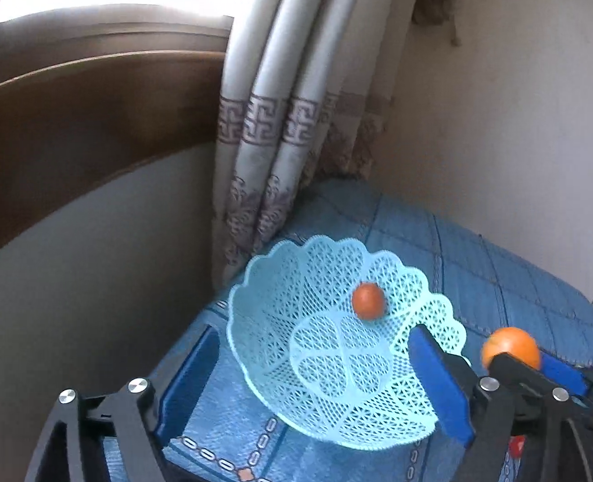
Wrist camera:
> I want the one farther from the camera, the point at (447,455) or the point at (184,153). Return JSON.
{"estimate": "point at (184,153)"}
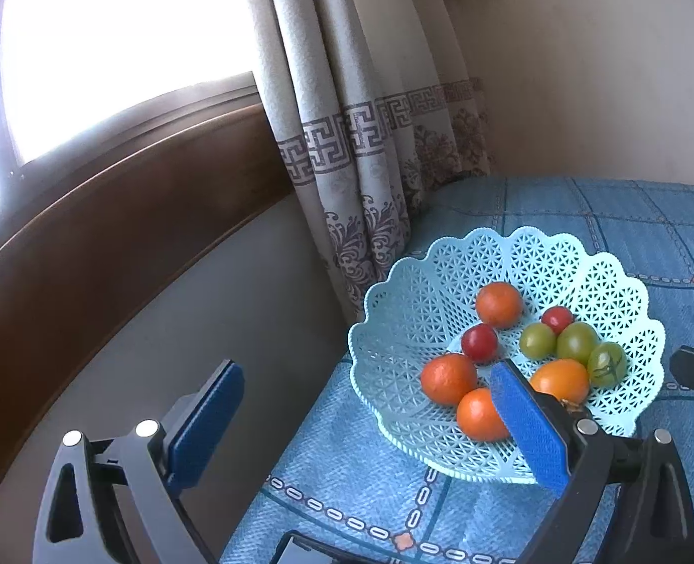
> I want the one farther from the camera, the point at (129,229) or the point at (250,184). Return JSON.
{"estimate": "point at (250,184)"}
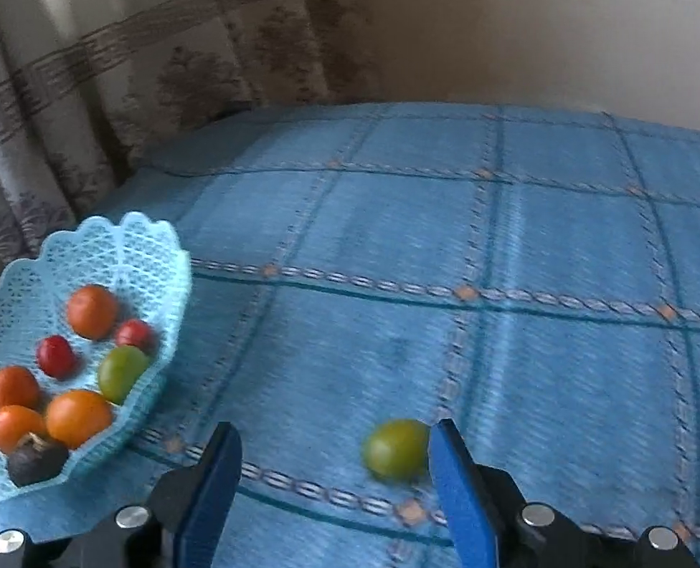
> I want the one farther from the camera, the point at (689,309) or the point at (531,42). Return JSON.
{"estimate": "point at (531,42)"}
